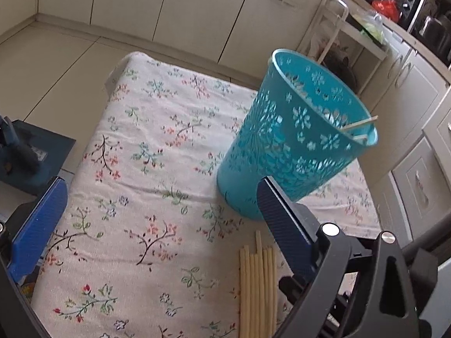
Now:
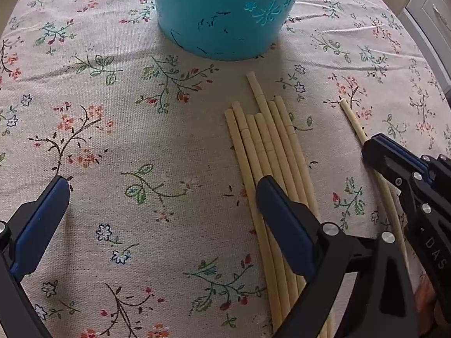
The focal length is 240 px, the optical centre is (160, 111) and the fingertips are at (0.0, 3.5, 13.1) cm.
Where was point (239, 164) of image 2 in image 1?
[240, 277]
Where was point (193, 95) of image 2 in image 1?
[227, 235]
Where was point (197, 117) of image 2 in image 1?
[226, 248]
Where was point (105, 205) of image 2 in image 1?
[169, 283]
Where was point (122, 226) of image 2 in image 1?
[176, 296]
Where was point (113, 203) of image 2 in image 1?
[173, 283]
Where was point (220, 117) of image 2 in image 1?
[237, 251]
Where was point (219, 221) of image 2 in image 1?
[224, 303]
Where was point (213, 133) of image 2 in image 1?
[231, 259]
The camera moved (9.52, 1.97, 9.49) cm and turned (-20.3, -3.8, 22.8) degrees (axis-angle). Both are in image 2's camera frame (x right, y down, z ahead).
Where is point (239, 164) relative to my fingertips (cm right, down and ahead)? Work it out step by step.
In image 1: (240, 277)
Lens distortion: too large to triangulate
Depth by eye ~ 12.6 cm
Right of the camera ~ 4.4 cm
Down from the camera ~ 2.9 cm
Offset = (right, down, depth) - fingertips = (4.4, 2.9, 12.6) - (0.0, 3.5, 13.1) = (4.4, -0.6, -0.5) cm
Between the fingers? maybe
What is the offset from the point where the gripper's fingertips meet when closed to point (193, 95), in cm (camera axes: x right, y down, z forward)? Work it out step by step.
In image 1: (227, 235)
Lens distortion: too large to triangulate
Depth by eye ~ 14.9 cm
Right of the camera = (x - centre x) * depth / focal length = (193 - 160) * 14.9 / 240 = 2.0 cm
Down from the camera = (y - centre y) * depth / focal length = (95 - 111) * 14.9 / 240 = -1.0 cm
Offset = (right, down, depth) - fingertips = (2.0, -1.0, 14.9) - (0.0, 3.5, 13.1) = (2.0, -4.5, 1.8) cm
Between the fingers? no
